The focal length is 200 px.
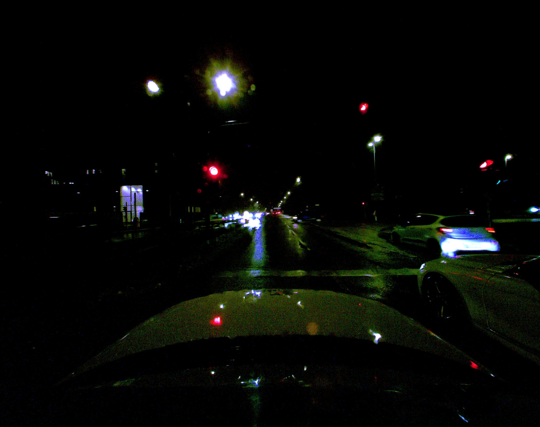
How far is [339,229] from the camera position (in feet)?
54.2

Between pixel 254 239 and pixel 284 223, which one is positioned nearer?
pixel 254 239

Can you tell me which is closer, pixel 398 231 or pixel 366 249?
pixel 366 249

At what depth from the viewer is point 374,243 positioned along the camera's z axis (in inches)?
373

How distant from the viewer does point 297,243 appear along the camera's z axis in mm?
9967

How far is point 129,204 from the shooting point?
2813 centimetres

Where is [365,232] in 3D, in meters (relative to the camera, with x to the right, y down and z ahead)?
(6.54, 1.41, 14.38)

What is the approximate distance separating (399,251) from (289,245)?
4.37 m

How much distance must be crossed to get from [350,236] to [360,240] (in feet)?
7.08

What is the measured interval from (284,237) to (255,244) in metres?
2.74

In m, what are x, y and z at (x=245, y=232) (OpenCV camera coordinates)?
(-1.93, 1.37, 13.64)

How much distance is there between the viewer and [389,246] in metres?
8.74

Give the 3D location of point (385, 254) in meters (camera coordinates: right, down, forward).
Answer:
(3.96, 1.48, 7.18)

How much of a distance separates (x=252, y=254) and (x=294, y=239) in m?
4.31

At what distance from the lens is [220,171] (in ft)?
29.6

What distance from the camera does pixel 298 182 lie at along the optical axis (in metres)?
56.2

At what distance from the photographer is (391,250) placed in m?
7.80

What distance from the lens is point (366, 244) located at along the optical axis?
31.3 ft

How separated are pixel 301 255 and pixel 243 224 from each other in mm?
8594

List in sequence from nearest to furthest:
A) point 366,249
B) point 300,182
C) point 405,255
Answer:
point 405,255 < point 366,249 < point 300,182

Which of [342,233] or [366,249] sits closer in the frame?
[366,249]

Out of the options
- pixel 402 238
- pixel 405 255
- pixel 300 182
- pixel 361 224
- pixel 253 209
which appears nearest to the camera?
pixel 405 255

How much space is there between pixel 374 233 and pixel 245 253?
30.9 ft
